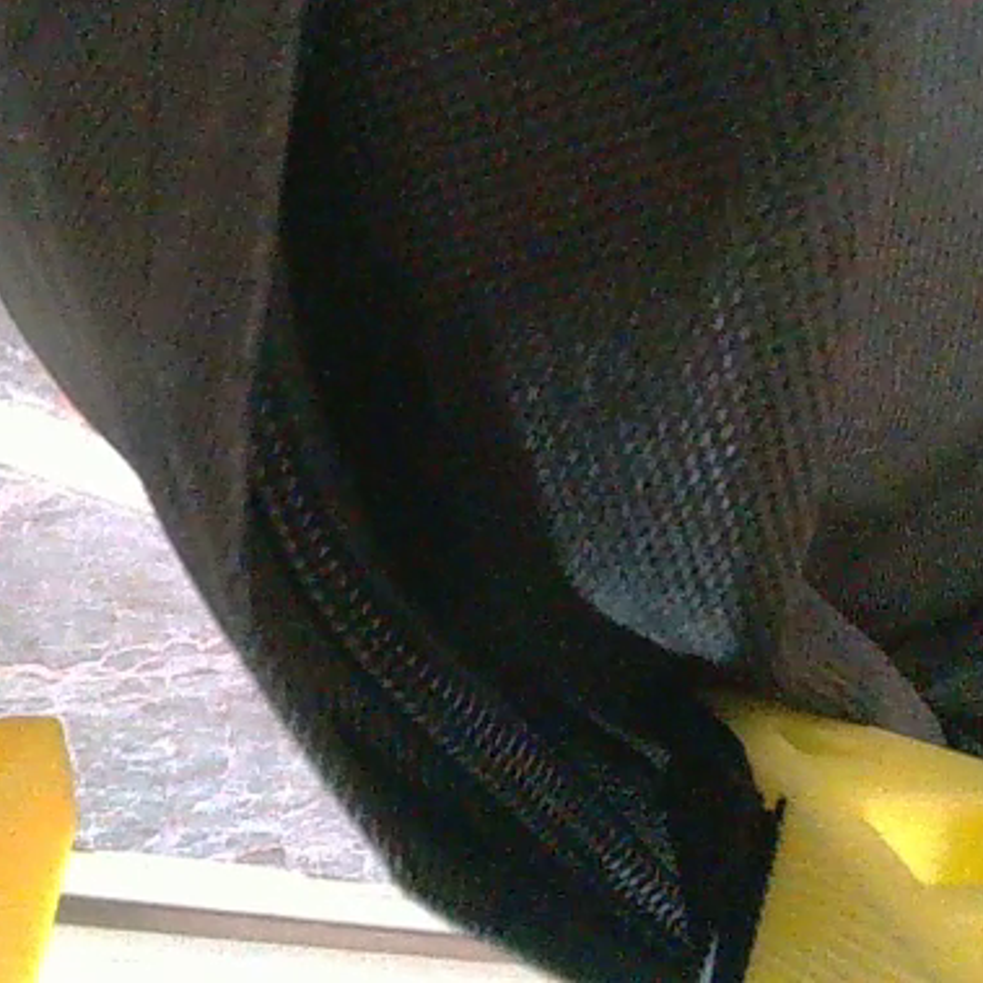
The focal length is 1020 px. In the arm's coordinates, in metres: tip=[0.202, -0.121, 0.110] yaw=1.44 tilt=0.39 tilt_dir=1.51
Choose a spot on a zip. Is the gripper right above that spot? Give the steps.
Zip: pixel (398, 696)
Going straight down, the gripper lands at: (371, 740)
Offset right in the picture: about -0.001 m
Offset up in the picture: about 0.012 m
Picture right, in the arm's axes = (cos(yaw), sin(yaw)) = (cos(1.44), sin(1.44)) = (0.130, 0.991)
Picture up, in the arm's axes = (-sin(yaw), cos(yaw)) = (-0.991, 0.130)
Move = offset right * picture right + offset up * picture up = -0.001 * (0.130, 0.991) + 0.012 * (-0.991, 0.130) = (-0.012, 0.001) m
Goal = tip + move = (0.202, -0.121) + (-0.012, 0.001) = (0.190, -0.120) m
Distance to move = sqrt((-0.012)^2 + 0.001^2) = 0.012 m
Lined up (within 0.02 m)? 0.012 < 0.02, so yes
